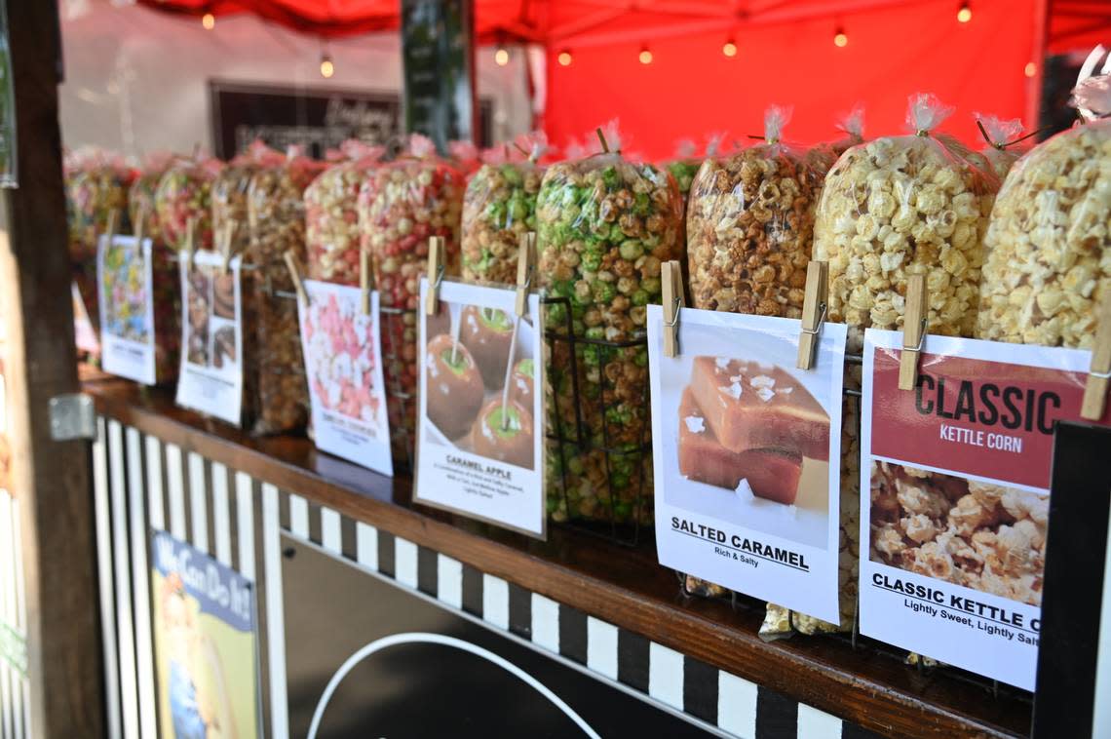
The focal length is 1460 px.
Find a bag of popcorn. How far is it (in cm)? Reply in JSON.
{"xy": [877, 263], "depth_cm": 99.8}
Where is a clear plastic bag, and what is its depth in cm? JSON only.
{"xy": [607, 308], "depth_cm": 121.5}
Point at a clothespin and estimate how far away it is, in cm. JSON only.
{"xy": [912, 331], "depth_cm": 95.7}
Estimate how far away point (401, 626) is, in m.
1.417
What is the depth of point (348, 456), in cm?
149.9
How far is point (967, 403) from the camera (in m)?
0.942
